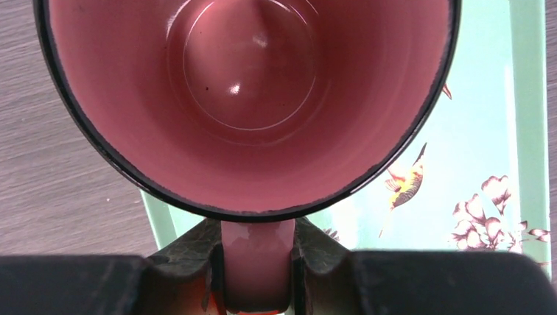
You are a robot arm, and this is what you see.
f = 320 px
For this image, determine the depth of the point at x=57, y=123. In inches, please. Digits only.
8.9
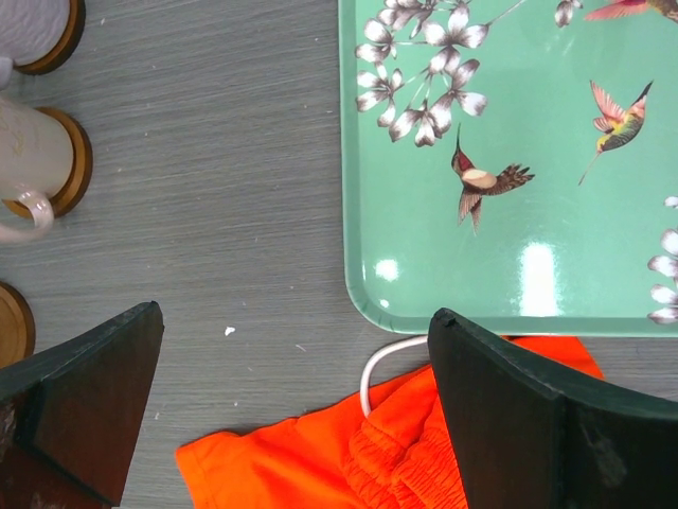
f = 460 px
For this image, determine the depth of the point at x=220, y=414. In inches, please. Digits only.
15.4
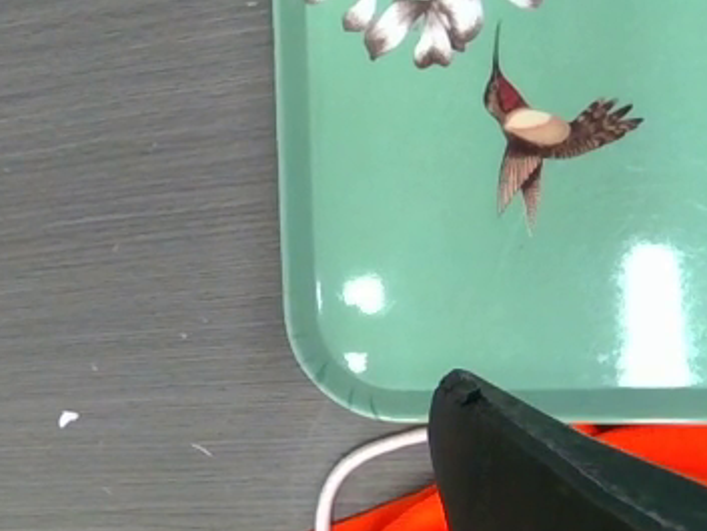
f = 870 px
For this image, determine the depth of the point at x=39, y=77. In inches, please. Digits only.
15.3
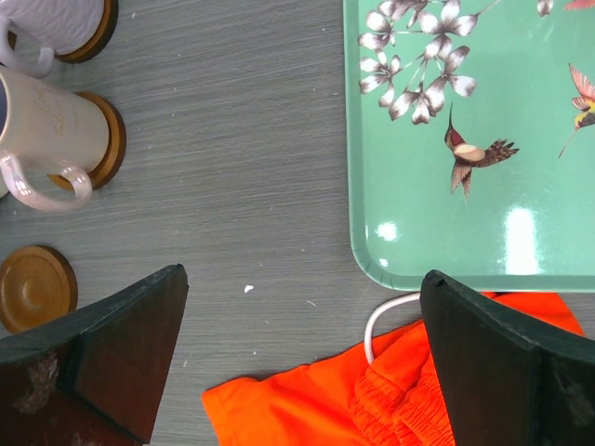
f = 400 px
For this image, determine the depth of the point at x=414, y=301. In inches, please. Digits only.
13.8
